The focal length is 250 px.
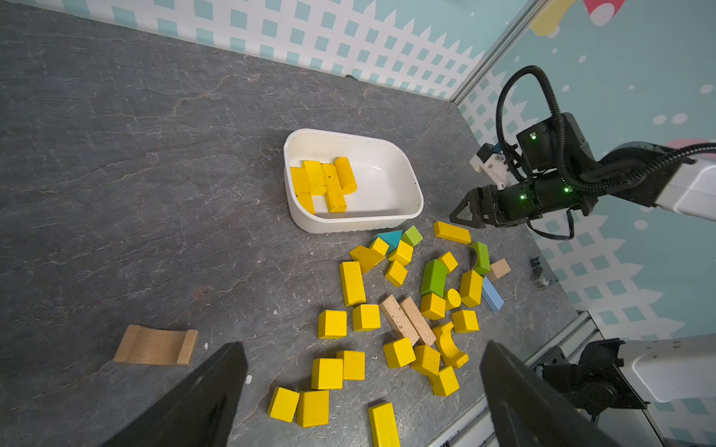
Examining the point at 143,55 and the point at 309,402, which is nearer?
the point at 309,402

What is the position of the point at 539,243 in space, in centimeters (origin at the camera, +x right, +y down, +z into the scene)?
(52.7, 7.3, 73.5)

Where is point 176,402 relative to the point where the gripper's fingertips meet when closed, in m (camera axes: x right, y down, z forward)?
(-0.048, -0.005, -0.030)

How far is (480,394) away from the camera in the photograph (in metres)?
0.406

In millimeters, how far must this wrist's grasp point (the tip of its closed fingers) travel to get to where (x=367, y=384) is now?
291

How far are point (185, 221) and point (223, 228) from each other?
0.046m

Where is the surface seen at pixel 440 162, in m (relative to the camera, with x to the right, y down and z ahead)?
(0.214, -0.137, 0.668)

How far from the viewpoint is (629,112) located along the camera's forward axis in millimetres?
563

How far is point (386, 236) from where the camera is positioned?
43.4cm

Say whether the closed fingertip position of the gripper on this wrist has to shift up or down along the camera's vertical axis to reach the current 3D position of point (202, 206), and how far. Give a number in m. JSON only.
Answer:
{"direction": "up", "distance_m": 0.065}

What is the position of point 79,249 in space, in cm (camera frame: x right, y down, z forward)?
(-30.3, 3.3, 26.8)

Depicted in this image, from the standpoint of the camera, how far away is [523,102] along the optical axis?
74.5 cm

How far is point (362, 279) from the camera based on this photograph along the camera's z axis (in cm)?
40.6

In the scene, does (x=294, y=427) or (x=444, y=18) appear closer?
(x=294, y=427)

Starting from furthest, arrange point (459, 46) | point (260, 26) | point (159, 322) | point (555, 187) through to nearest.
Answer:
1. point (459, 46)
2. point (260, 26)
3. point (555, 187)
4. point (159, 322)

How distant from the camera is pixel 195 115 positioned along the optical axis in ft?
1.327

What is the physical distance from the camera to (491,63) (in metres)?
0.804

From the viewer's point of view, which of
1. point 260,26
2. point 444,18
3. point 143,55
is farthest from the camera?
point 444,18

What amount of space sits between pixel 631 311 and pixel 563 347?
0.203 meters

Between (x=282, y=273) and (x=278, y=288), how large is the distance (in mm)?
21

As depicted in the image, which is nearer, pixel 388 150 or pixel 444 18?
pixel 388 150

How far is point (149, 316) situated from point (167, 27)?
501 millimetres

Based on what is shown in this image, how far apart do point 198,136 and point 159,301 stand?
237 millimetres

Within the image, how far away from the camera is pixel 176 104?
0.396 m

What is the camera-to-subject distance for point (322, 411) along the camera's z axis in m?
0.275

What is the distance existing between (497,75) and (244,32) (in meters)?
0.738

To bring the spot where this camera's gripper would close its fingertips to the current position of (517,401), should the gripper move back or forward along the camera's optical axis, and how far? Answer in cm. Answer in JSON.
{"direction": "back", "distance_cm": 2.1}
